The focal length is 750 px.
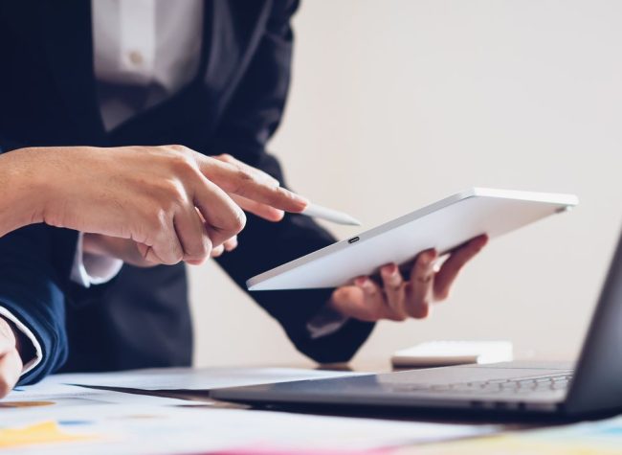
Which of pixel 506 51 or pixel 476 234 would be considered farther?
pixel 506 51

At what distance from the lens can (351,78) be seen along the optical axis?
2.41m

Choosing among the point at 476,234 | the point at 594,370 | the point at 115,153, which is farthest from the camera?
the point at 476,234

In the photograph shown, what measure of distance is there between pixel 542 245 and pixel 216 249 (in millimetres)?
1346

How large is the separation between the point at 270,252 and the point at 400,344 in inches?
46.4

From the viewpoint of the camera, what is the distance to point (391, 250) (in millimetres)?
871

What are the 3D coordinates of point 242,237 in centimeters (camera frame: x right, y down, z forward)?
(-11, 2, 119)

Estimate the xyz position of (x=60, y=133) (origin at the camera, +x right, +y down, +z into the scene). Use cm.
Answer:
(-34, -13, 101)

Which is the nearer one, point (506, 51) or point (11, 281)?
point (11, 281)

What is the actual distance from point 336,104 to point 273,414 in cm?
206

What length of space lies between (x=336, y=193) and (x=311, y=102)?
0.32 metres

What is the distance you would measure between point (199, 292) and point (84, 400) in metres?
1.77

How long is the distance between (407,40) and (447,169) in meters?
0.44

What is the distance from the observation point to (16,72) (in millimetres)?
996

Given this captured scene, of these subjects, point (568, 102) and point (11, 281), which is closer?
point (11, 281)

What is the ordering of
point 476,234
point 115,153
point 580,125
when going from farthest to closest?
point 580,125 > point 476,234 > point 115,153

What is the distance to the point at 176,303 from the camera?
50.1 inches

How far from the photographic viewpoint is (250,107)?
127 centimetres

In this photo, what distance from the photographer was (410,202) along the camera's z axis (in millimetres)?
2244

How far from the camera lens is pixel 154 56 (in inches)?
44.3

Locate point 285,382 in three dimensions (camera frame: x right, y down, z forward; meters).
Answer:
(-0.02, 0.12, 0.59)

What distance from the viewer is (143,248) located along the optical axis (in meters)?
0.75

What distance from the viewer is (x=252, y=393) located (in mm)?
482
